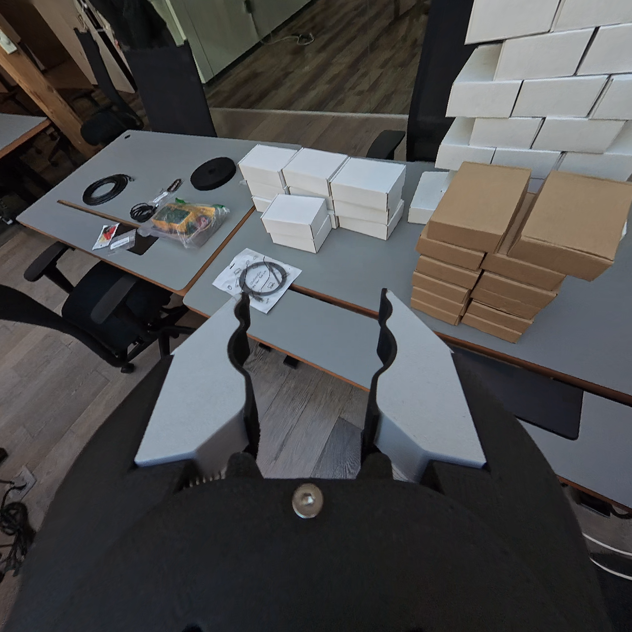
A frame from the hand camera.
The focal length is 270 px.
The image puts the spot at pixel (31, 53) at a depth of 399.1 centimetres.
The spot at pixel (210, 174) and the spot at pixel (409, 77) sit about 291.8 centimetres from each other.
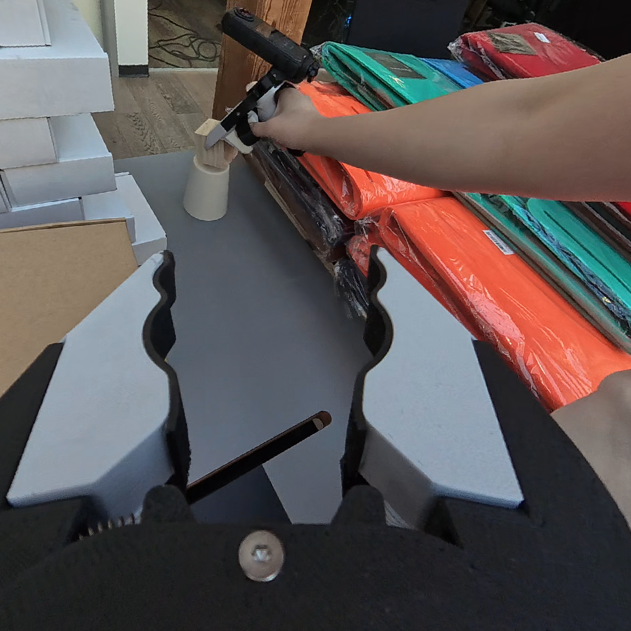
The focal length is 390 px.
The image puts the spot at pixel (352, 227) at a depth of 61.2 centimetres.
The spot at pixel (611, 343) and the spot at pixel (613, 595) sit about 58.9 centimetres from each other.
